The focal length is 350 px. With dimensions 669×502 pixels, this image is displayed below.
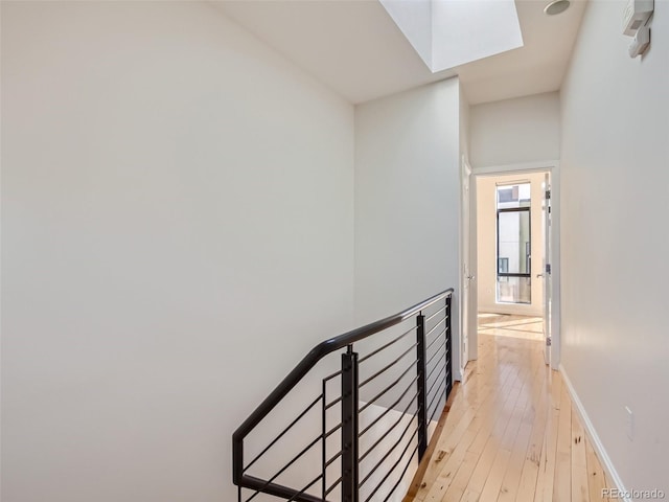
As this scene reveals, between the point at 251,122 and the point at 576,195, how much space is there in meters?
2.61

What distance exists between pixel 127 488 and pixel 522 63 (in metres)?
4.28

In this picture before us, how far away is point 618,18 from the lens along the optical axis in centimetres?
175

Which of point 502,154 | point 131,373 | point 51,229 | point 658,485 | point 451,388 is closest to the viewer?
point 658,485

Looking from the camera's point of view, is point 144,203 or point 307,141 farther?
point 307,141

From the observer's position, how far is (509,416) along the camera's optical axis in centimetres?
262

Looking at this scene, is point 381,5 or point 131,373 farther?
point 381,5

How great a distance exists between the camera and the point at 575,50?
111 inches

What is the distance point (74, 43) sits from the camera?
5.56 ft

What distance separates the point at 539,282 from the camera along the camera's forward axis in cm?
641

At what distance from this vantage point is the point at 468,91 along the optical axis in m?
3.69

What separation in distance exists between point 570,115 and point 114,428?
4033mm

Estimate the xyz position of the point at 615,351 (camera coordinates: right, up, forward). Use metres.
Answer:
(1.46, -0.52, 1.81)

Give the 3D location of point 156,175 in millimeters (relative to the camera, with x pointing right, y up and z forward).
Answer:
(-1031, 438, 2018)

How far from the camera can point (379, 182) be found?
12.3 ft

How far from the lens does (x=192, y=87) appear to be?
2.22m

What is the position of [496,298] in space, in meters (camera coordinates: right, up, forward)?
(3.17, -0.93, 6.85)

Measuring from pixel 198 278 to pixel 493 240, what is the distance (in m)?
6.15

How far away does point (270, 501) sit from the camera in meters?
2.93

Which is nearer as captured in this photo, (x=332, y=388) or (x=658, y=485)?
(x=658, y=485)

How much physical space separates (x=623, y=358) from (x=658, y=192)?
0.83 m

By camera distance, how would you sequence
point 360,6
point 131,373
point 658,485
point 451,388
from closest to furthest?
point 658,485, point 131,373, point 360,6, point 451,388

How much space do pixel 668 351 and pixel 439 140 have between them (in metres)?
2.56
